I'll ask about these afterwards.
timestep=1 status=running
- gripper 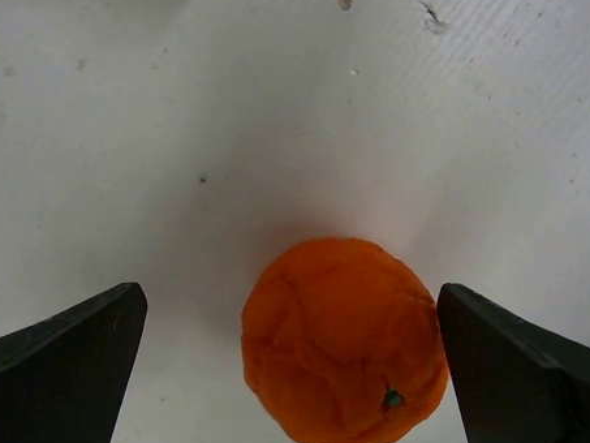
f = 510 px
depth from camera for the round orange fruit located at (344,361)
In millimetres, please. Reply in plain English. The depth of the round orange fruit located at (344,361) is 136mm.
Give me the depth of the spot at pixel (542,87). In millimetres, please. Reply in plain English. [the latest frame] The distance from the camera to the spot at pixel (542,87) is 167mm.
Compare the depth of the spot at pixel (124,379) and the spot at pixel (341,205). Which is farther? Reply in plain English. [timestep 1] Of the pair the spot at pixel (124,379) and the spot at pixel (341,205), the one farther out is the spot at pixel (341,205).
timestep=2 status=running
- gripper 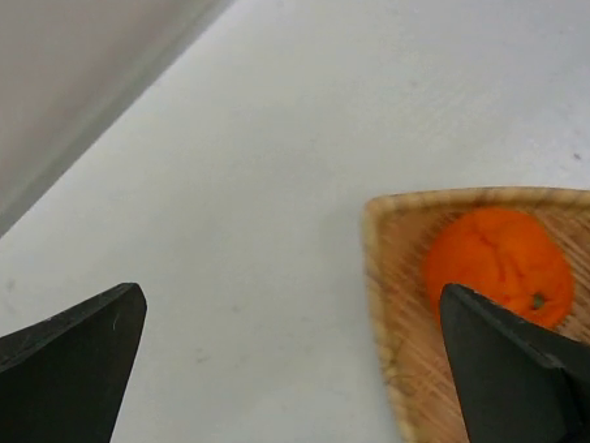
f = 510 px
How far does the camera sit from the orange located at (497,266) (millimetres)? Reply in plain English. The picture puts the orange located at (497,266) at a depth of 213mm.
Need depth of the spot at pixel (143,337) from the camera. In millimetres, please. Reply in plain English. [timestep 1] The spot at pixel (143,337) has a depth from the camera of 197mm.
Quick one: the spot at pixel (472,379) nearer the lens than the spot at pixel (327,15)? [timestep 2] Yes
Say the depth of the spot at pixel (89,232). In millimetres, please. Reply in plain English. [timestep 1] The spot at pixel (89,232) appears at a camera distance of 174mm.
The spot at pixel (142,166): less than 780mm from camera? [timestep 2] Yes
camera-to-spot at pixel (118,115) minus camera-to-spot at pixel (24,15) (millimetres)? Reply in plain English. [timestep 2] Along the optical axis, the spot at pixel (118,115) is offset behind the spot at pixel (24,15) by 88mm.
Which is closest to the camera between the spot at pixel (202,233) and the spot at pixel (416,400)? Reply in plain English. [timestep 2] From the camera's viewpoint, the closer of the spot at pixel (202,233) and the spot at pixel (416,400) is the spot at pixel (416,400).
